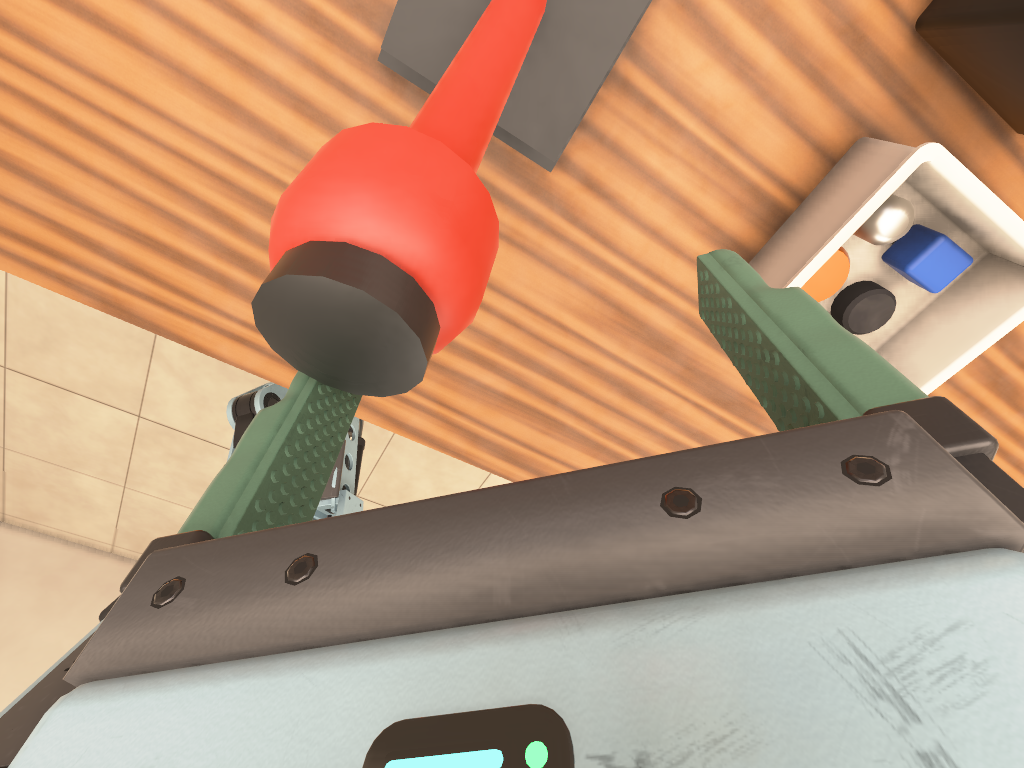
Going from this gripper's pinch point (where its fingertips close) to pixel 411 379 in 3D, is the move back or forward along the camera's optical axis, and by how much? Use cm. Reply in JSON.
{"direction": "back", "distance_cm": 2.6}

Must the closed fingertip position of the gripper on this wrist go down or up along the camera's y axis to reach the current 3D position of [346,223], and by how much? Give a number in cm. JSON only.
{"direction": "up", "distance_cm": 1.9}

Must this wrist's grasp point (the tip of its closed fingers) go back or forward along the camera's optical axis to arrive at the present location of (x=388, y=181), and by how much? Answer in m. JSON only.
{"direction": "back", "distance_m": 0.038}

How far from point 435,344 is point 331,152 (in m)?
0.055

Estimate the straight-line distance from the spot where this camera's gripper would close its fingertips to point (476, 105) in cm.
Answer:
9.1

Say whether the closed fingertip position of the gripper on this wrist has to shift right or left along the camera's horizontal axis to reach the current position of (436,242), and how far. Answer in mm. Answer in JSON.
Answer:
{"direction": "left", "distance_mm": 19}

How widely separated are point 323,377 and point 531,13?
234mm

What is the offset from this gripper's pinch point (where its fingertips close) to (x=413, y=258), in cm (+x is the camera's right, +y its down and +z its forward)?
(-2.4, -1.3, -3.7)

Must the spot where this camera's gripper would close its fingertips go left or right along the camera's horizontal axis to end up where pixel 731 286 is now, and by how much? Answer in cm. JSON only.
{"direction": "right", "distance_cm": 5.3}

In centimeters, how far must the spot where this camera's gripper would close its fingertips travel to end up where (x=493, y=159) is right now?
38.3

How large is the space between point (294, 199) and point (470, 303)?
4.9 centimetres

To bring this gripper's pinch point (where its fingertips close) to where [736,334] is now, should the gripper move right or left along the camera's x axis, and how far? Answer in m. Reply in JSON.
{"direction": "right", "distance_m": 0.053}

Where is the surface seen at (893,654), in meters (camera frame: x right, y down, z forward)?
(0.032, 0.022, 0.040)

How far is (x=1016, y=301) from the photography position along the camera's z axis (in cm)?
48.0

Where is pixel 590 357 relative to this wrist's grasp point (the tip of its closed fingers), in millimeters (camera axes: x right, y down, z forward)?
(97, -16, 451)

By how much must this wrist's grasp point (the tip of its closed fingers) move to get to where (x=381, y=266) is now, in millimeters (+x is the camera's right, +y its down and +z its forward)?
(-31, -9, -42)

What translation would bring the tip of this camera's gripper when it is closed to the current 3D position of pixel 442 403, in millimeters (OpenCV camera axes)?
(-93, 43, 488)

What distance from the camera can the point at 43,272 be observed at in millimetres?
534

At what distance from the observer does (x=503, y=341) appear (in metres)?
0.589

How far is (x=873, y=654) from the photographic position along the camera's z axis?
0.133ft
